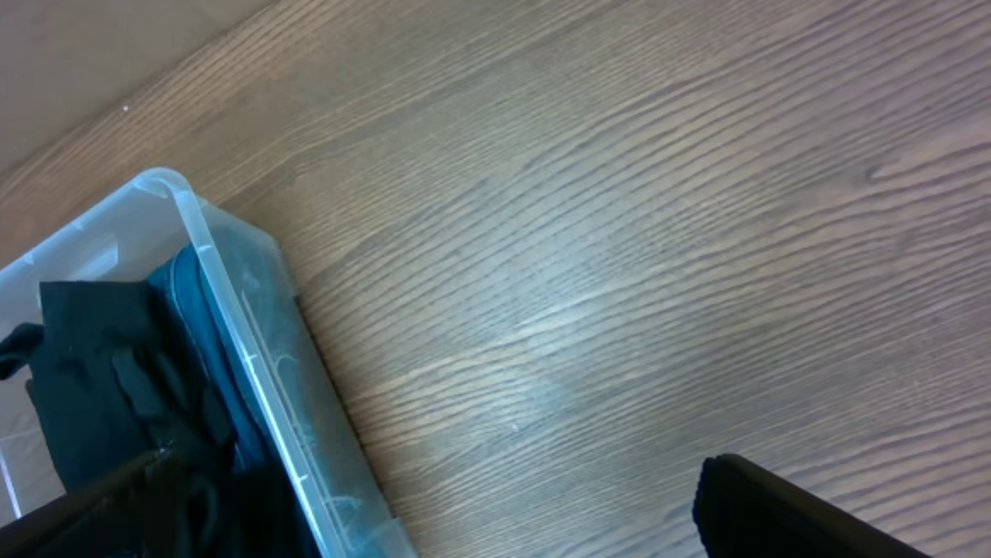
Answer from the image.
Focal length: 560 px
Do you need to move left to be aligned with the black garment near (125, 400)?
Yes.
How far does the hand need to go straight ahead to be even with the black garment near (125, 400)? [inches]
Around 9.8 in.
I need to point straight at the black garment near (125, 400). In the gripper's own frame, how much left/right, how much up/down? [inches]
Left by 9.0 in and down by 6.8 in.
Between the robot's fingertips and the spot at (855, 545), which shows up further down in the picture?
The spot at (855, 545).
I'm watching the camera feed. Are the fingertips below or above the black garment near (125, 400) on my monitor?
Below.
